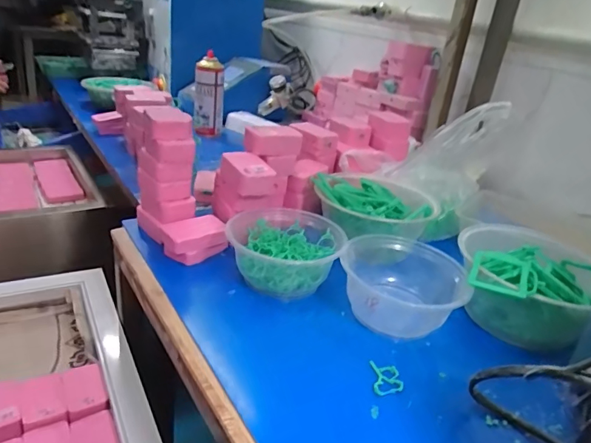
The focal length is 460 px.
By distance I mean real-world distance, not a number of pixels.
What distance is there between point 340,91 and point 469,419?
89.4 centimetres

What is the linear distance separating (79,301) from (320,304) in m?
0.41

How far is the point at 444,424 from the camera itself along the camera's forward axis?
369mm

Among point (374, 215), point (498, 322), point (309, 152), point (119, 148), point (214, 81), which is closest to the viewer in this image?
point (498, 322)

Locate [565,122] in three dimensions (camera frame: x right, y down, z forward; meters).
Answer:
(0.458, -0.169, 0.776)

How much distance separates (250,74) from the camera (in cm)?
116.2

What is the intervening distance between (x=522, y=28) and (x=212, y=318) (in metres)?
0.73

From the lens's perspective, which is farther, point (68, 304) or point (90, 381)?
point (68, 304)

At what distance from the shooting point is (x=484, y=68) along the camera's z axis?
0.86 m

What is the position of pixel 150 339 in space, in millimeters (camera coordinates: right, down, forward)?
(-252, 204, 791)

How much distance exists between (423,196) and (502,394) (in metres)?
0.33

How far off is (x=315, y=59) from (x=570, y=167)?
2.636ft

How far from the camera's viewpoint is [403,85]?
992mm

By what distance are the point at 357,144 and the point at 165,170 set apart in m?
0.33

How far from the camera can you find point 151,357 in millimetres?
789

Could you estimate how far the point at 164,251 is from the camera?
55.0cm

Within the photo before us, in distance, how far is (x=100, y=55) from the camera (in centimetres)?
124.9

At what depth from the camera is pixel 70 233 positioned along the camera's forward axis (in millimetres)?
812

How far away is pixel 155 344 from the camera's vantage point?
2.588 feet

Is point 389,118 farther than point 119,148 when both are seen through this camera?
No

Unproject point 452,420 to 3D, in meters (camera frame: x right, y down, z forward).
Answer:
(0.128, 0.163, 0.374)

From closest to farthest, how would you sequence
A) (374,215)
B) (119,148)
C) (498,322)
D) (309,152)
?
1. (498,322)
2. (374,215)
3. (309,152)
4. (119,148)
